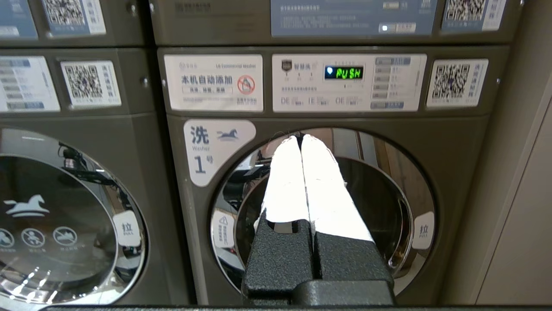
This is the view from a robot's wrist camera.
Along the camera's viewing axis, pixel 475,86 is 0.536 m out.
Seen from the camera, of pixel 195,281 and pixel 381,26 the further one is pixel 195,281.
The actual distance between pixel 263,76 and pixel 492,127 is close to 0.541 m.
